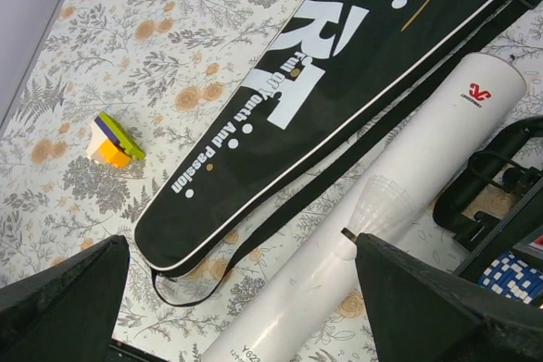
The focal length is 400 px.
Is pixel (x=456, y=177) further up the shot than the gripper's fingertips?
Yes.
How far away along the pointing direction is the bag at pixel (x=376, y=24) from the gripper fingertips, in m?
Approx. 0.354 m.
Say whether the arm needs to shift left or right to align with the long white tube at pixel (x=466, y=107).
My answer: right.
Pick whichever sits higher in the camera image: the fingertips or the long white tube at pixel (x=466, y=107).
In the camera image, the long white tube at pixel (x=466, y=107) appears higher than the fingertips.
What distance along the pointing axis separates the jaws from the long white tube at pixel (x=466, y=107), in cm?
I'd say 20.5 cm.
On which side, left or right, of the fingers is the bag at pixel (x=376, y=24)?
From what I can see, right.
